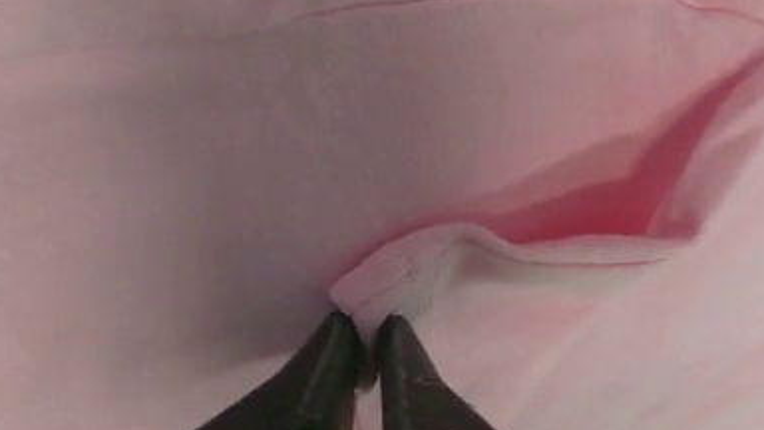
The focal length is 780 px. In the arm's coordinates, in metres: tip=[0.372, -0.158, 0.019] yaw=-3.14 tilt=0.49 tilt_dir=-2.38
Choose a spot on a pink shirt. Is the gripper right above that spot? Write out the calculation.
Pink shirt: pixel (422, 253)
Spot straight below the gripper: (357, 311)
Offset right in the image ≈ 0.011 m
Offset up in the image ≈ 0.015 m
Image right, in the arm's axes = (cos(yaw), sin(yaw)) = (cos(-3.14), sin(-3.14)) = (-1.000, -0.002)
Image up, in the arm's axes = (-sin(yaw), cos(yaw)) = (0.002, -1.000)
Move = offset right × image right + offset up × image up = 0.011 × (-1.000, -0.002) + 0.015 × (0.002, -1.000) = (-0.011, -0.015) m
New position = tip + move = (0.372, -0.158) + (-0.011, -0.015) = (0.361, -0.173) m
Length of the move = √((-0.011)² + (-0.015)²) = 0.019 m
Lined up (within 0.02 m)? 0.019 < 0.02, so yes
